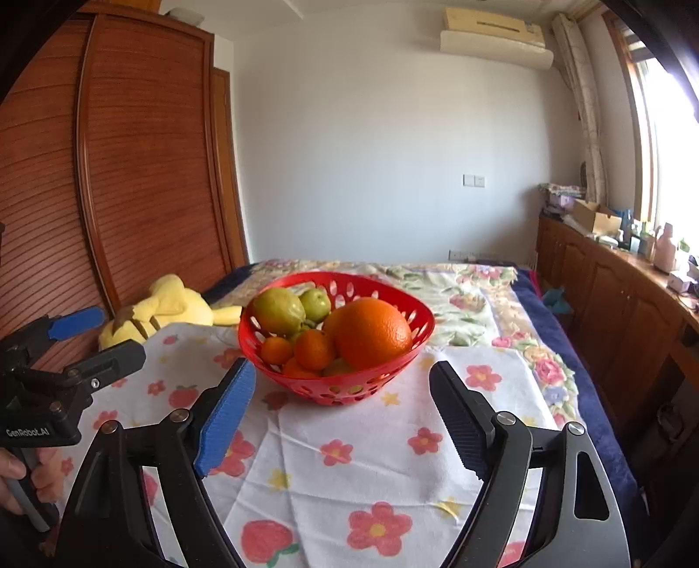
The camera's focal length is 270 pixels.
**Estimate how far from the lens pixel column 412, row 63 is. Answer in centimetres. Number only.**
140

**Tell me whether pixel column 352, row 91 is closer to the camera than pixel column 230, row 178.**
yes

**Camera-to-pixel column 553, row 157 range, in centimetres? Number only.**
141

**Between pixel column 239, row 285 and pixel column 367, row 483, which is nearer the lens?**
pixel column 367, row 483

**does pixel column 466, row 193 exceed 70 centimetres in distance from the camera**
yes

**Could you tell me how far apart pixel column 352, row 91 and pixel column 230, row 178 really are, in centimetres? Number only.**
123

